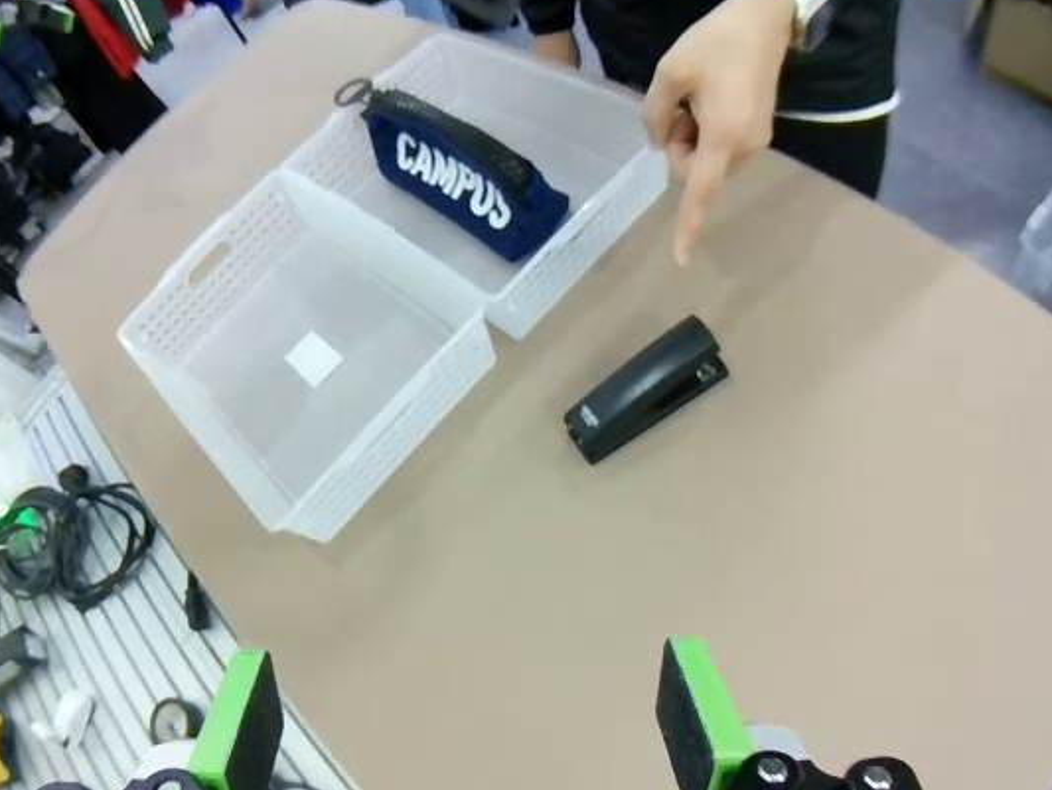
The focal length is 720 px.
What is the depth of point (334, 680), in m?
0.487
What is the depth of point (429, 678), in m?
0.467
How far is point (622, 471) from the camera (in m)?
0.479
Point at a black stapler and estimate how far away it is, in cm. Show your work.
Position in the image: (679, 366)
Opposite edges: (570, 438), (715, 341)
Apparent span = sqrt((715 - 570)**2 + (438 - 341)**2) = 174 px
Real span ~ 11.6 cm
Distance from the camera = focal length * real span / apparent span = 720 * 11.6 / 174 = 48.0 cm
